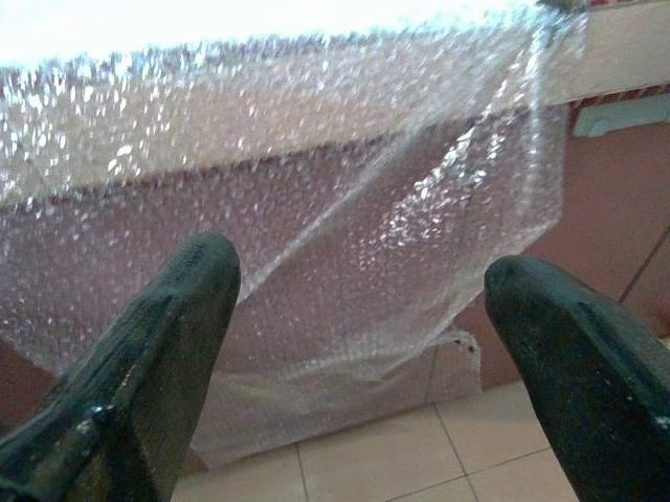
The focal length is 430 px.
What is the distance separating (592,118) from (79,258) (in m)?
0.439

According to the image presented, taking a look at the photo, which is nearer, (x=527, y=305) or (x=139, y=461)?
(x=139, y=461)

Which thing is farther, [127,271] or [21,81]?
[127,271]

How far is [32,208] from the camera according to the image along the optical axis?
258mm

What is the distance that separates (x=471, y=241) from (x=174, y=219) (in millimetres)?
249

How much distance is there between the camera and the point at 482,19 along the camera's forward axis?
24.4 cm

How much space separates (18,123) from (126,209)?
7.2 centimetres

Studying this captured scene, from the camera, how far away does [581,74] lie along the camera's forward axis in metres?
0.290

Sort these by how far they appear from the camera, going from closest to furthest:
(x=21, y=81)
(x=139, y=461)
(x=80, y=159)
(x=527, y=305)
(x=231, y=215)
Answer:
(x=139, y=461), (x=527, y=305), (x=21, y=81), (x=80, y=159), (x=231, y=215)

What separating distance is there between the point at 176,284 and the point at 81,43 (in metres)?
0.207

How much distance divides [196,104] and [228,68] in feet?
0.092

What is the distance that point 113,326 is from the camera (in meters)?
0.067

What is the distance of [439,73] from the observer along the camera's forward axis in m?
0.260

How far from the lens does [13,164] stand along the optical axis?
0.238 meters

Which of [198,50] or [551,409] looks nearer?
[551,409]

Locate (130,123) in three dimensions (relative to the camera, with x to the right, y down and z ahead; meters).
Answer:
(-0.118, -0.072, 0.239)

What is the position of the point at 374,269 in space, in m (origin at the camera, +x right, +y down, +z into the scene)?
(0.034, 0.017, 0.383)

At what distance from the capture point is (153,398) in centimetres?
6.2

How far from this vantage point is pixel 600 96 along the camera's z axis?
33.7cm

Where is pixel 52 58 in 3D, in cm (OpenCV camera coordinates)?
(-14.6, -9.9, 21.5)

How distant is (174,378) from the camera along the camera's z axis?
6.8 cm

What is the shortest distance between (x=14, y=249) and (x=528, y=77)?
0.356 m

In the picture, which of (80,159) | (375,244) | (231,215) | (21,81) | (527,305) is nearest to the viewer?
(527,305)
